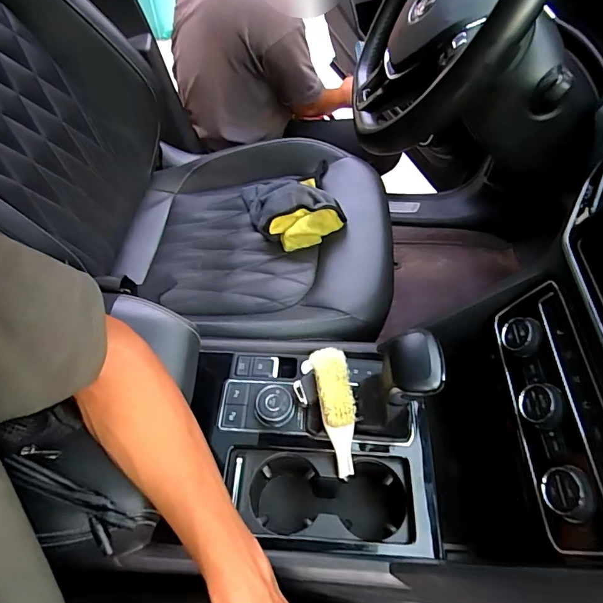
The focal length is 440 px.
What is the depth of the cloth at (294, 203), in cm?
84.6
